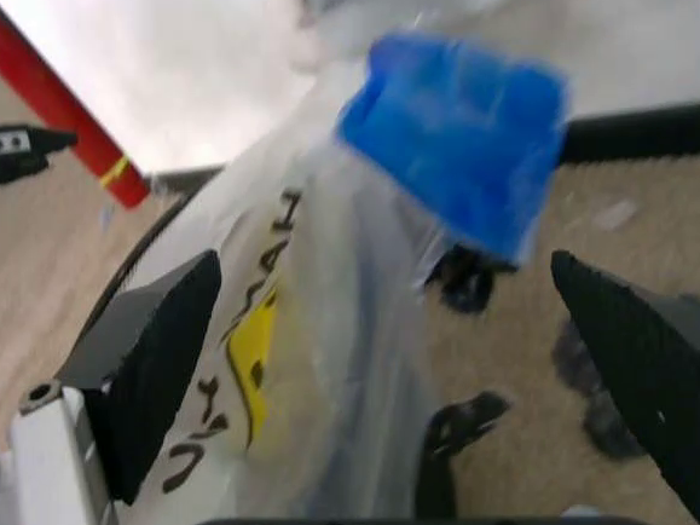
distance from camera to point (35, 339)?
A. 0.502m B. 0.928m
B.
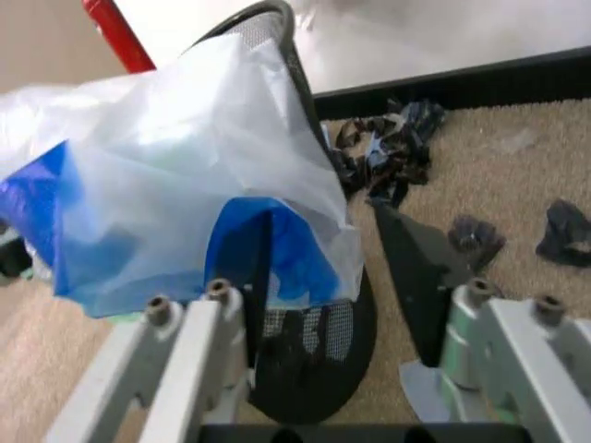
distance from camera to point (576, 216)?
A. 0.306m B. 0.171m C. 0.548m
A.
